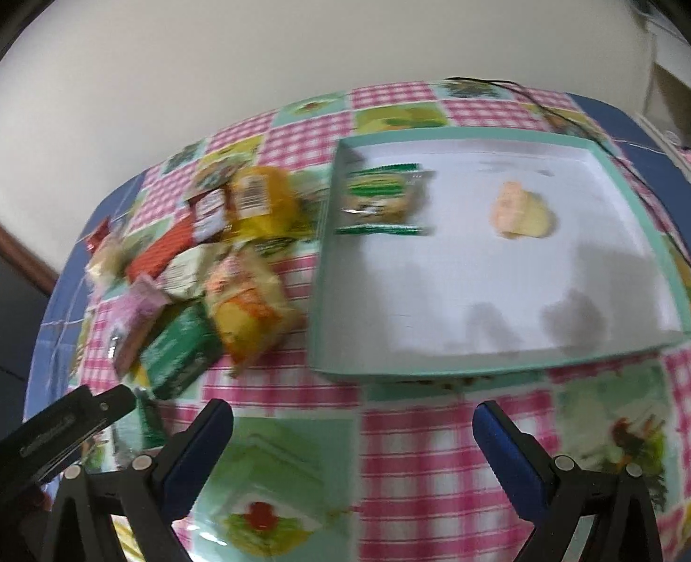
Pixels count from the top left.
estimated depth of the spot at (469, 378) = 15.4 cm
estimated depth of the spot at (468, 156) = 25.4 cm
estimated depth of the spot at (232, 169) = 34.4 cm
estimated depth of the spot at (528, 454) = 6.0 cm
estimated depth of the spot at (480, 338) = 16.3 cm
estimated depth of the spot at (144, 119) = 42.1 cm
